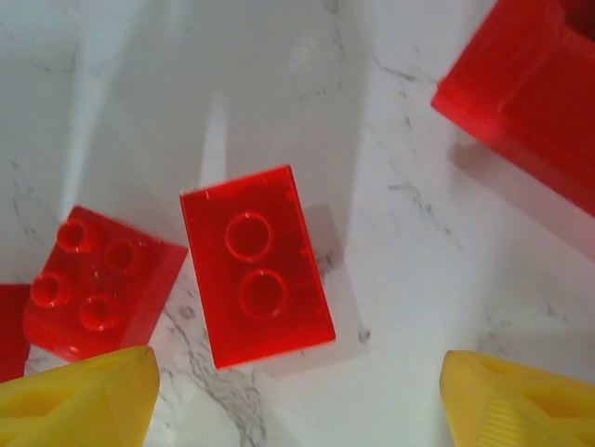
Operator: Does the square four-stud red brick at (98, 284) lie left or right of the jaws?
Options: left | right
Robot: left
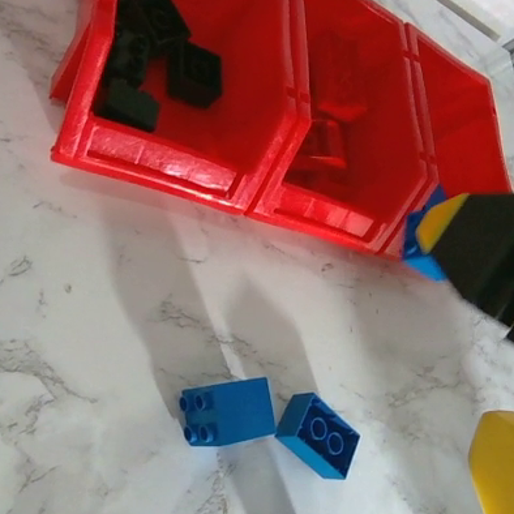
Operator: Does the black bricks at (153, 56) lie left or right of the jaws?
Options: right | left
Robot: left
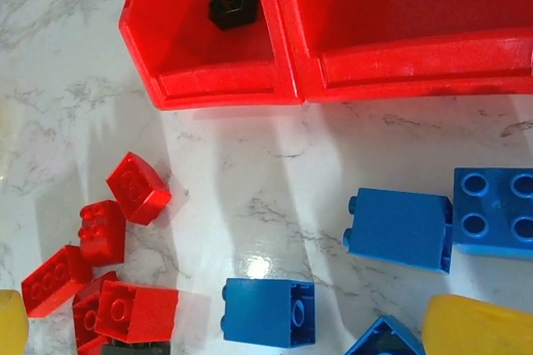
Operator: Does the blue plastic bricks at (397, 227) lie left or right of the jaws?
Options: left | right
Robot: right
